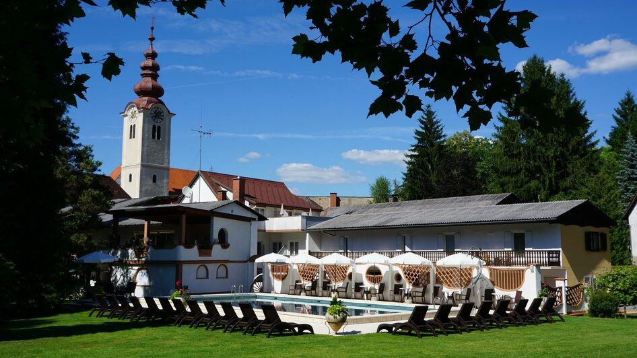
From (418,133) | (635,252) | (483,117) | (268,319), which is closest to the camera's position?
(483,117)

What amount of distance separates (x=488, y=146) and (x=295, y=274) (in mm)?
43362

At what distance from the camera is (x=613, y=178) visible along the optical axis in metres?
55.5

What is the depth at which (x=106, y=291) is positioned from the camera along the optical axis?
28000 millimetres

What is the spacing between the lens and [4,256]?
20203 millimetres

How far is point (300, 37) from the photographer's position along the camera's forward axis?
4562mm

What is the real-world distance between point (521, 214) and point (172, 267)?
18.9m

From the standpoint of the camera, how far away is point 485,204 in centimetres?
4038

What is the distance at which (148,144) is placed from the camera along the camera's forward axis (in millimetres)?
71812

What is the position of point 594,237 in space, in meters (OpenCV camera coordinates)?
(14.57, 3.11, 31.94)

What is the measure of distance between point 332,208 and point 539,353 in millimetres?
40644

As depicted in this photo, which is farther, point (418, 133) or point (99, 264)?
point (418, 133)

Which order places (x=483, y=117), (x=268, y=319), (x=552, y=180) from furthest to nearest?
(x=552, y=180), (x=268, y=319), (x=483, y=117)

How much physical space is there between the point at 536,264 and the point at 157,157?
178 feet

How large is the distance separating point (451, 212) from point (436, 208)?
161 inches

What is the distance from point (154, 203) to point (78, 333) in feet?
98.6

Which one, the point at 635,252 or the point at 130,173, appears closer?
the point at 635,252

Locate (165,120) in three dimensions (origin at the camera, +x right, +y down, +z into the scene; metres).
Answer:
(-18.74, -7.13, 73.94)

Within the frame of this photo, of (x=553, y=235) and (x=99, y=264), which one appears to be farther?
(x=99, y=264)

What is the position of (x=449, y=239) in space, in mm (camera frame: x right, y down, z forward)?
(7605, 3539, 35094)

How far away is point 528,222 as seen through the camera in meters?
30.2

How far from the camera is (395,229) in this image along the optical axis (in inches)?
1467

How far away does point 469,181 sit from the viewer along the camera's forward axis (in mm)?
60281
